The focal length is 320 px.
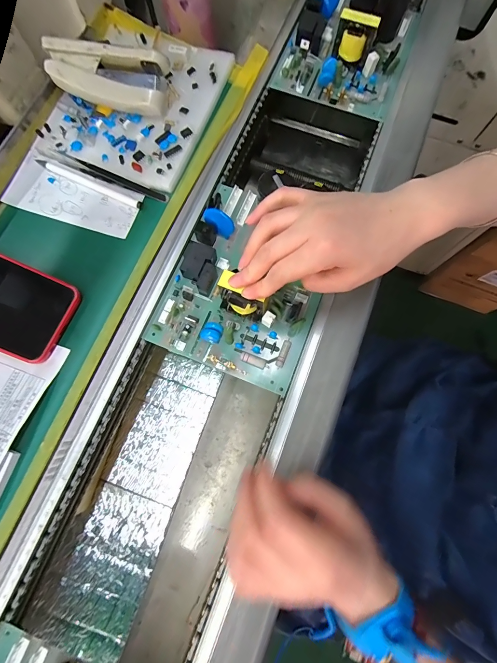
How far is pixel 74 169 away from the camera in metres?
0.338

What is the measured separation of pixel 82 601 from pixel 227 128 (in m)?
0.529

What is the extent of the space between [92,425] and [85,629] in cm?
22.8

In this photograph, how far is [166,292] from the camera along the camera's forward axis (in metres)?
0.313

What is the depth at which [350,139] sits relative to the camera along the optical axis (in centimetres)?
44.4

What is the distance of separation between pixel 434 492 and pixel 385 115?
1.368ft

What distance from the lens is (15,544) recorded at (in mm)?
247

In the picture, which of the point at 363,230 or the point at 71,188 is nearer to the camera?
the point at 363,230

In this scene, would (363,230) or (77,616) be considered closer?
(363,230)

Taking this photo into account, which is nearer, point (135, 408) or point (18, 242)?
point (18, 242)

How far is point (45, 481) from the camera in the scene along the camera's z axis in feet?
0.837

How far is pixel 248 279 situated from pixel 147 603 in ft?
1.162

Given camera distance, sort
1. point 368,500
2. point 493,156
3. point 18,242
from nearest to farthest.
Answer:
point 493,156 < point 18,242 < point 368,500

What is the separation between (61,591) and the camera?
332mm

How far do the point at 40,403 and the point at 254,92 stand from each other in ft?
1.315

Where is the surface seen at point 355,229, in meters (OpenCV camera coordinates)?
(0.072, -0.069, 0.218)

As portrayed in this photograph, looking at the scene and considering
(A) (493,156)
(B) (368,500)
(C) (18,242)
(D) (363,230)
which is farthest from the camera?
(B) (368,500)

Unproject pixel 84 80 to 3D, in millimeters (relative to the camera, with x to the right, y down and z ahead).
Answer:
(-163, -250, 320)

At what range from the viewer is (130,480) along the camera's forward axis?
1.180 feet

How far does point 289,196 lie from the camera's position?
0.798ft

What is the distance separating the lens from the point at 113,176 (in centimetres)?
32.8

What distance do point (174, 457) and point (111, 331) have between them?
167 mm

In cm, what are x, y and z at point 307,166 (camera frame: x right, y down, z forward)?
(8.7, -24.5, 47.8)
